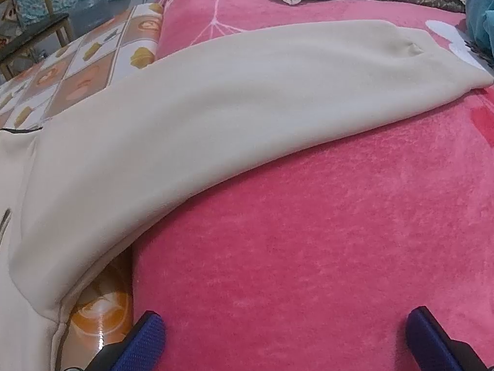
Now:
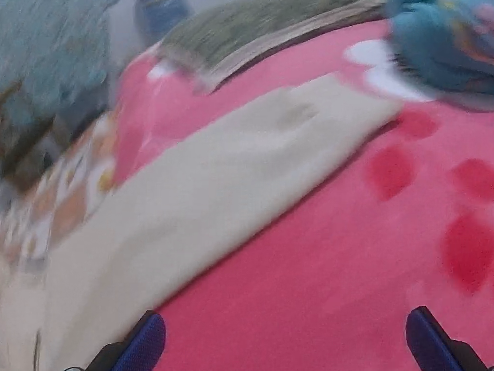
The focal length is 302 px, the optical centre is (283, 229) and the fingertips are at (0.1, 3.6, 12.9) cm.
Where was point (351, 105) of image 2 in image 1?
[452, 60]
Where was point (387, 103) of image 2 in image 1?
[481, 72]
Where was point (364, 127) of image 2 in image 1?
[468, 80]
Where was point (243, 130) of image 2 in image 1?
[343, 40]
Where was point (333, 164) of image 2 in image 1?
[444, 98]
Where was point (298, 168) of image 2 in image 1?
[410, 89]
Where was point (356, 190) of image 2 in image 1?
[467, 128]
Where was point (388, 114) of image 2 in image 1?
[483, 80]
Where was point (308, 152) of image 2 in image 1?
[421, 79]
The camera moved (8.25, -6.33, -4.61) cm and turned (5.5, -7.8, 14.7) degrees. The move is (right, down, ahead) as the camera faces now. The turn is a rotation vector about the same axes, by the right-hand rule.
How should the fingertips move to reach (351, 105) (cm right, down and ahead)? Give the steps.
Same point in image 1: (452, 60)
Lens distortion: too large to triangulate
Estimated depth ≈ 26.3 cm
Right of the camera ≈ 6.4 cm
Down from the camera ≈ -11.8 cm
From the fingertips = (right, down, depth) − fingertips = (6.4, -11.8, 26.3) − (0.1, 3.6, 12.9) = (6.3, -15.4, 13.4) cm
Would closing now pinch that exact spot? no
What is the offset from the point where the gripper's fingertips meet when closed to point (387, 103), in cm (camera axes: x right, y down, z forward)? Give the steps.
Same point in image 1: (481, 72)
Lens distortion: too large to triangulate
Estimated depth ≈ 25.7 cm
Right of the camera ≈ 9.9 cm
Down from the camera ≈ -12.1 cm
From the fingertips = (right, down, depth) − fingertips = (9.9, -12.1, 25.7) − (0.1, 3.6, 12.9) = (9.8, -15.7, 12.8) cm
Would closing now pinch that exact spot? no
